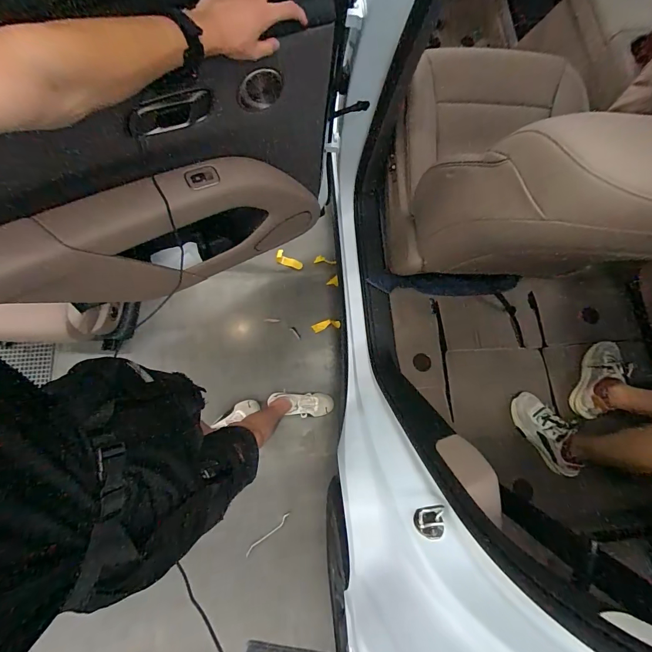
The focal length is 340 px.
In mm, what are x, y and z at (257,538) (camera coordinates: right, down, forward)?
(-257, 796, 1282)

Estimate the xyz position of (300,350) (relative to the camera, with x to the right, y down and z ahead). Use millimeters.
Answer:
(-112, 109, 1493)

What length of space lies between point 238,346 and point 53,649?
1.37m

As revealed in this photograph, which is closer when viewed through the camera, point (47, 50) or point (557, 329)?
point (47, 50)

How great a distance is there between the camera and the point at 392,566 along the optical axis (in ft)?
2.06

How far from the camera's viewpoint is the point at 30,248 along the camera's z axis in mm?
624

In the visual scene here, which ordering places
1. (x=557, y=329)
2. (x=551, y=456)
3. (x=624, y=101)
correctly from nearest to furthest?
(x=624, y=101) → (x=551, y=456) → (x=557, y=329)

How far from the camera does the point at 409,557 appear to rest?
59.8 centimetres

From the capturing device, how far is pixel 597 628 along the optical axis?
1.108 ft

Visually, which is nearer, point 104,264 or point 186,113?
point 186,113

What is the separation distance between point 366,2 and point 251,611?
189.4 centimetres

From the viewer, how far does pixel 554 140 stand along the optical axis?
1.461ft

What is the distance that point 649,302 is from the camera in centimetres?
101.2

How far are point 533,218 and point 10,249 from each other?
1.16 metres

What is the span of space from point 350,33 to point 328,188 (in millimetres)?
531

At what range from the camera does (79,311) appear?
1.21m

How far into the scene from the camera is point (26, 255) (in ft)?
2.05

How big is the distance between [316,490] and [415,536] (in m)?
0.85

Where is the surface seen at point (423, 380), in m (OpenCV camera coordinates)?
(0.317, 0.178, 1.109)

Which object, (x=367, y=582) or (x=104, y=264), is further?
(x=104, y=264)

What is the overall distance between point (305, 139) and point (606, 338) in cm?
110.0

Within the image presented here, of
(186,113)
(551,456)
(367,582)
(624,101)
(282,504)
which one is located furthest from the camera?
(282,504)

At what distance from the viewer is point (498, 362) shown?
1145mm
